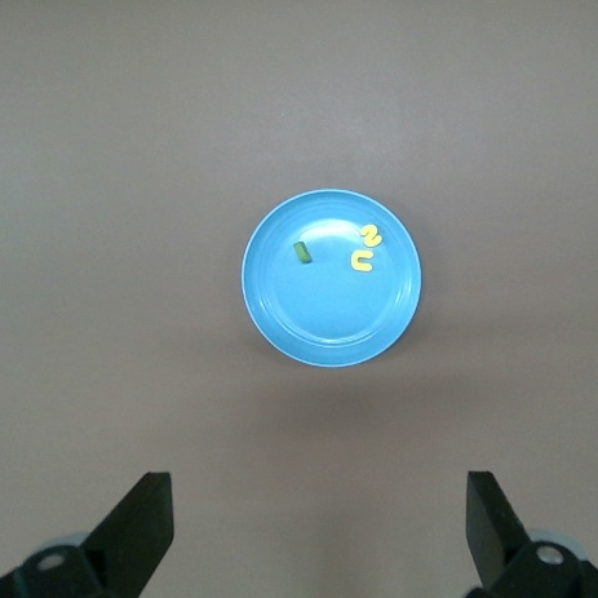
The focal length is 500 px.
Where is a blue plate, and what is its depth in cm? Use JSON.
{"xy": [332, 304], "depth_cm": 57.1}
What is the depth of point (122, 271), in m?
0.579
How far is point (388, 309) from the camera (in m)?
0.566
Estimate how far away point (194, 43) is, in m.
0.540
